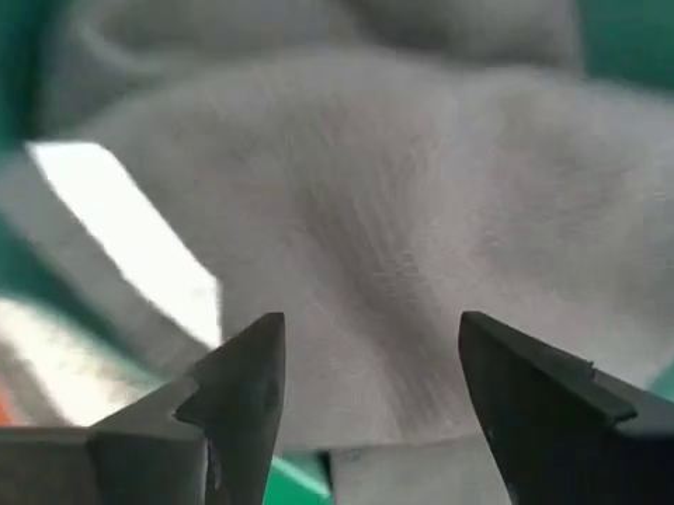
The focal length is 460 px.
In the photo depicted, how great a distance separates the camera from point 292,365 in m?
0.159

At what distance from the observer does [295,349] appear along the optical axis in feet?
0.520

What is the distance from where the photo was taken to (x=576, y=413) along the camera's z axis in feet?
0.214

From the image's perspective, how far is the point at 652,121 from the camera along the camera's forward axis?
5.96 inches

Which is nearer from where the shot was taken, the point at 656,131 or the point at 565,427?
the point at 565,427

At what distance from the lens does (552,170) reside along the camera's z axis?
15.4cm

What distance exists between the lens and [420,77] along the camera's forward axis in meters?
0.145

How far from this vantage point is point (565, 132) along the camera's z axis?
150 millimetres

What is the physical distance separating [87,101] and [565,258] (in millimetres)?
168

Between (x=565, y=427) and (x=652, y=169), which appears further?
(x=652, y=169)

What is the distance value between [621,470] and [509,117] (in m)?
0.120

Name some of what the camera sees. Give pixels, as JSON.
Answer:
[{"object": "plain grey towel", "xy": [357, 211]}]

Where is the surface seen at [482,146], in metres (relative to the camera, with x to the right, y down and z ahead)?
(0.048, -0.035, 0.151)

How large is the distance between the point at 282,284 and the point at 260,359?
77 mm

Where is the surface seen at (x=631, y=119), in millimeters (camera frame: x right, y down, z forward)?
(98, -44, 151)

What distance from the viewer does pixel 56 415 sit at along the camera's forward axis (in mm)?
152

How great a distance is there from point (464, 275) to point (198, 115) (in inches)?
4.01

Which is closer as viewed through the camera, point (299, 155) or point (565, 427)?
point (565, 427)
